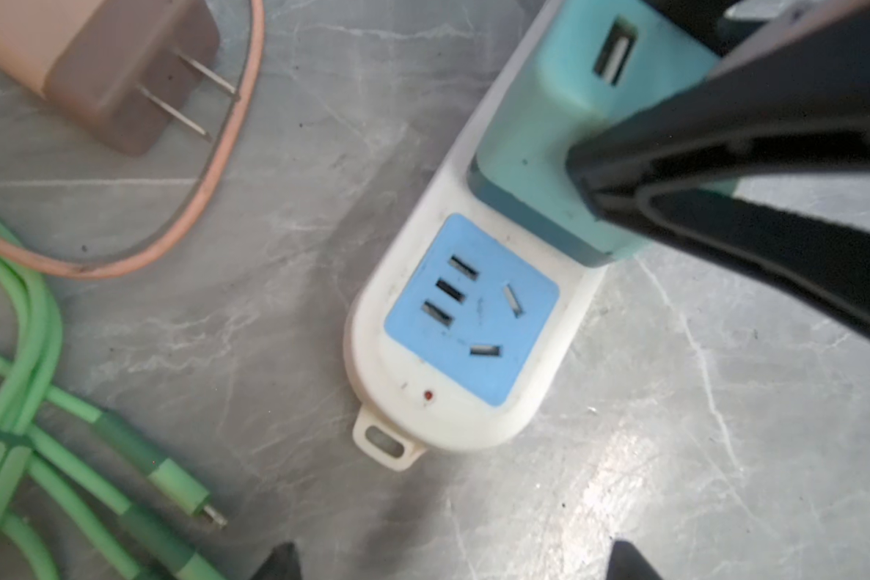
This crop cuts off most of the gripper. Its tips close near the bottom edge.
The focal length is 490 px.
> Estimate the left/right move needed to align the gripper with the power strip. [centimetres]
Roughly 0.2 cm left.
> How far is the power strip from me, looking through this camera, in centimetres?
11.6 cm or so.
